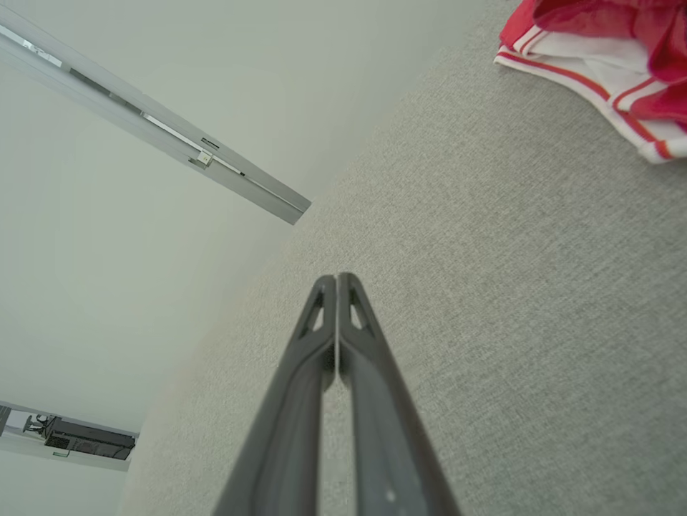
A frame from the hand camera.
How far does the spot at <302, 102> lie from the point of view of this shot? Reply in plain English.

Looks like 26.3 in.

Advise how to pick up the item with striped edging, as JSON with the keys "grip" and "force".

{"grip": "pinch a raised fold", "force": "gentle but firm enough not to slip"}

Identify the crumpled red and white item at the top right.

Fabric, likely a garment

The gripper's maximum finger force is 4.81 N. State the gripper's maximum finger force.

4.81 N

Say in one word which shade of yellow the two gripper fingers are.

Grey

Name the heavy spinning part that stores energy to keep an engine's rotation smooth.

A flywheel

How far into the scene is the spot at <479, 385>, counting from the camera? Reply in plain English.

6.5 in, roughly.

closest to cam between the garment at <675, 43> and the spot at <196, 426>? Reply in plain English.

Closer: the garment at <675, 43>

